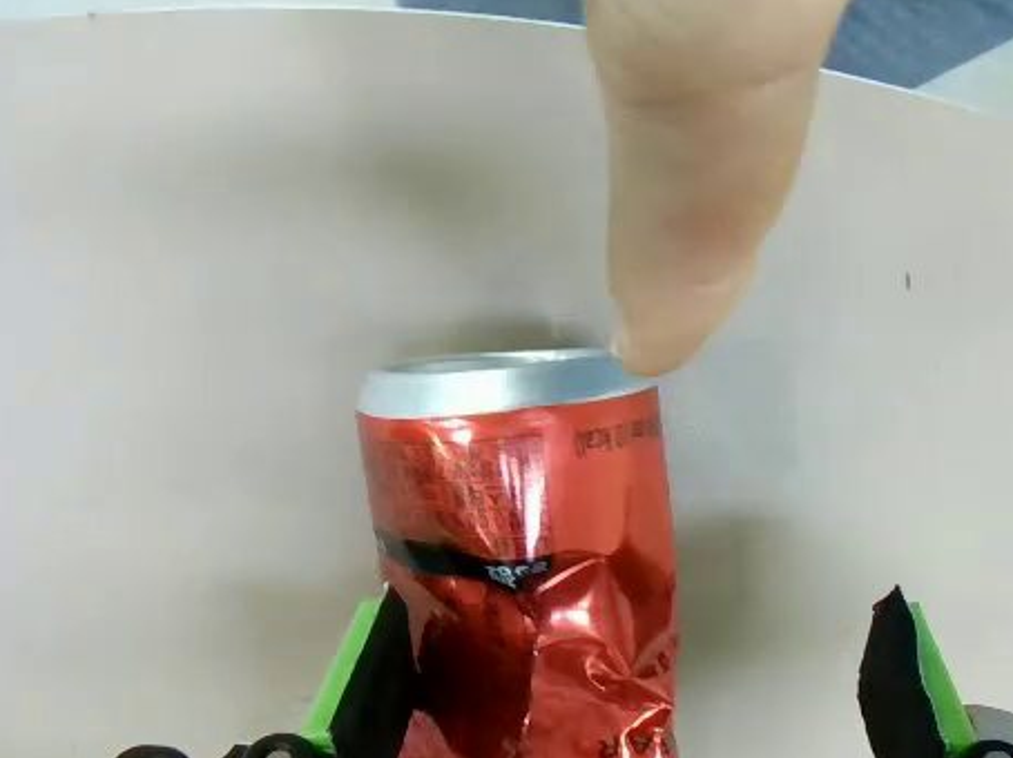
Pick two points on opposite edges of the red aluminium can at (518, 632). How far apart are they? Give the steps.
True size: about 4.6 cm
Opposite edges: (413, 639), (675, 623)
Size in the image = sqrt((675 - 413)^2 + (639 - 623)^2) = 262 px
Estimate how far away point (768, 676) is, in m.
0.18
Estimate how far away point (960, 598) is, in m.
0.19
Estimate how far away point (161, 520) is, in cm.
15.1
